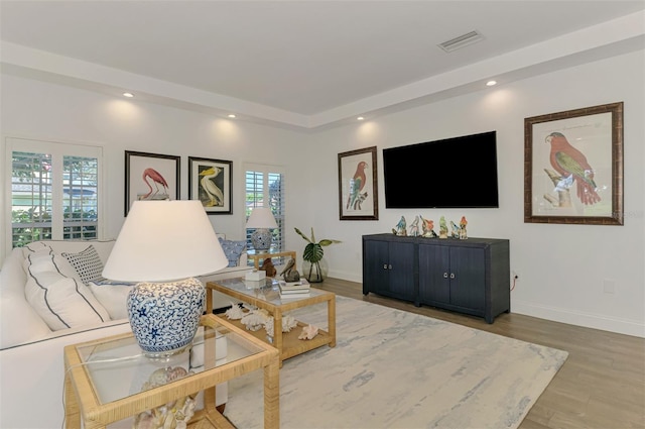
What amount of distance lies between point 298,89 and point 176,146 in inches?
73.2

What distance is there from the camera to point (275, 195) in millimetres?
5770

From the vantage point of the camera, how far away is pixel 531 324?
337 centimetres

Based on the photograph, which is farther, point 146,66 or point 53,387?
point 146,66

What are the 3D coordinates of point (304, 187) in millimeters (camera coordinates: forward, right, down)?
(6207, -328, -506)

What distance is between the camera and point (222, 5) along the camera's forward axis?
2629 mm

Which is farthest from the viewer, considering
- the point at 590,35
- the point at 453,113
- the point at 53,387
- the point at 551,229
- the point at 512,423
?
the point at 453,113

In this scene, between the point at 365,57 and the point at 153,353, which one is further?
the point at 365,57

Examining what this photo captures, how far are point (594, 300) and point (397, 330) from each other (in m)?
1.97

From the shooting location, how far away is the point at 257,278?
3.27 meters

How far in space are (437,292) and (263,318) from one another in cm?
204

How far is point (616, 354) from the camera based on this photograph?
266cm

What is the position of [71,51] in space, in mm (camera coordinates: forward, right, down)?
(3361, -2530, -1633)

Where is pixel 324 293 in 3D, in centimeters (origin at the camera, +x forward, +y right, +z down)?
(295, 1, 69)

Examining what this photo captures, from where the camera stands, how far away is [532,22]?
2.91 metres

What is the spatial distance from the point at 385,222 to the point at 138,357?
4.10m

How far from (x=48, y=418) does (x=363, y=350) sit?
2035 millimetres

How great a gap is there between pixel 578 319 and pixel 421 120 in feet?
9.66

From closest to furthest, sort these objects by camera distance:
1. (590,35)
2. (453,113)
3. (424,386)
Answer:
(424,386), (590,35), (453,113)

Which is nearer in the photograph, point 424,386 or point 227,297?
point 424,386

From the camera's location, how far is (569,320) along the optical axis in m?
3.40

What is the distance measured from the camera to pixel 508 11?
275cm

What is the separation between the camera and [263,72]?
3902 mm
